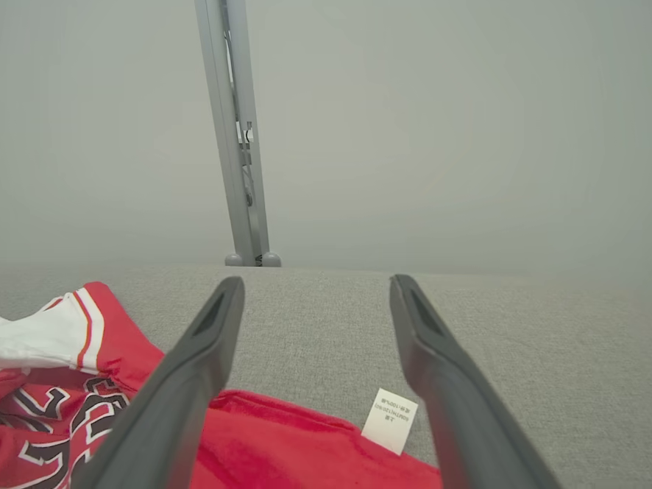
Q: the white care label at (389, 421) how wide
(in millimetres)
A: Close to 25 millimetres.
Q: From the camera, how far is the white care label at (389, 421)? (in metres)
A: 0.218 metres from the camera.
